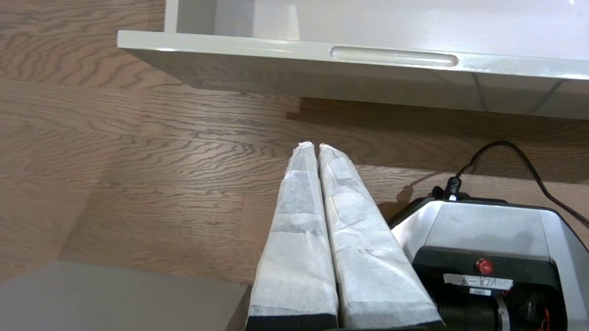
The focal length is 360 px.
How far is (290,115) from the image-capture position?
95.2cm

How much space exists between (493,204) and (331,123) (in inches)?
16.68

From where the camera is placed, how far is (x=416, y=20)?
0.557 metres

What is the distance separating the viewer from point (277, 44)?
360 mm

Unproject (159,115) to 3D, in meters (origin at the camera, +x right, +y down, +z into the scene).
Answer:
(-0.370, -0.135, 0.973)

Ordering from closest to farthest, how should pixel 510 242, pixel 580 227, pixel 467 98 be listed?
1. pixel 467 98
2. pixel 510 242
3. pixel 580 227

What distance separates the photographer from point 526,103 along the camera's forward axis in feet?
1.636

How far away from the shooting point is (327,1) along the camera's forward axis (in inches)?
22.23

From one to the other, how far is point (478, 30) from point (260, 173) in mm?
592

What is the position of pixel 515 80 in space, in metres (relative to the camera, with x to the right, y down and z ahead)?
(0.226, -0.086, 0.375)

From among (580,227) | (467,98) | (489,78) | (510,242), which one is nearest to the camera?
(489,78)

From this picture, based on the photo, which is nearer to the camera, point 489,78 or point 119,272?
point 489,78

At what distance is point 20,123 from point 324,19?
93.2 cm

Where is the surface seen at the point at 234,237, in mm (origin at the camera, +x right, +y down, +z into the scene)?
(-163, 195, 962)

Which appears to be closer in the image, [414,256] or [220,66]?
[220,66]

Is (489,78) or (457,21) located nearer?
(489,78)

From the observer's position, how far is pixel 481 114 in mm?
925

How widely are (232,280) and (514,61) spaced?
827mm

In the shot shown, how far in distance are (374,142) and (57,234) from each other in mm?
909

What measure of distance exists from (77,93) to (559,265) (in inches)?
47.70

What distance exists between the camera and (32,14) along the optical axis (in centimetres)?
99.4

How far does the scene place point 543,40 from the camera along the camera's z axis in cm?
54.5

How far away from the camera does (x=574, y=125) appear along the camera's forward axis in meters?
0.910
